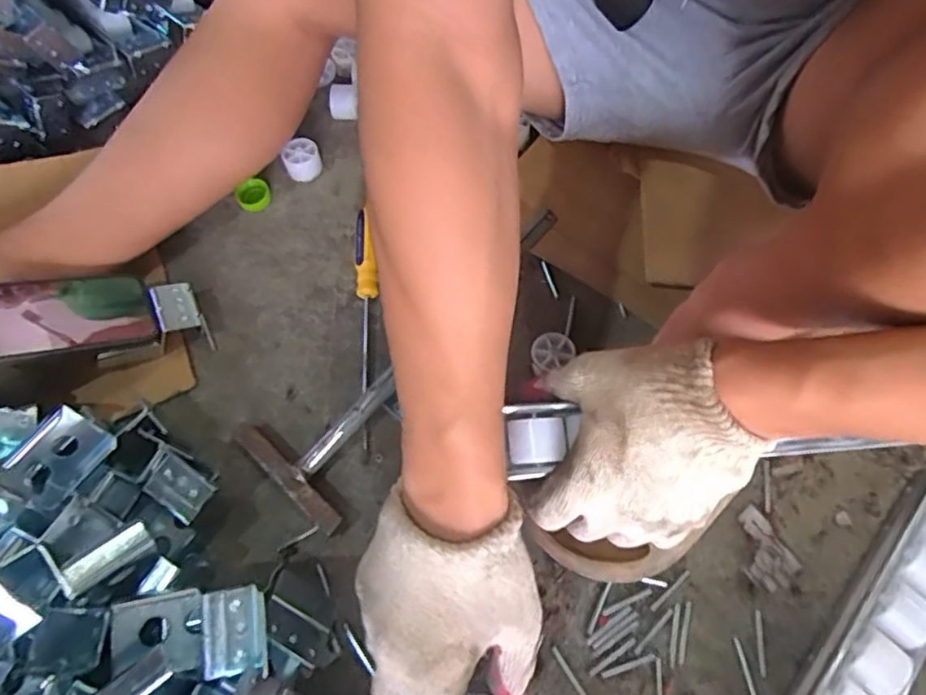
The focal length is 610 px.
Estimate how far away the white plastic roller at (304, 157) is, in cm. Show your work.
Edges: (301, 137), (301, 183)
True span ≈ 4.4 cm
Apparent span = 183 − 137 = 46 px
Depth = focal length × true span ÷ apparent span = 610 × 4.4 ÷ 46 = 58.3 cm
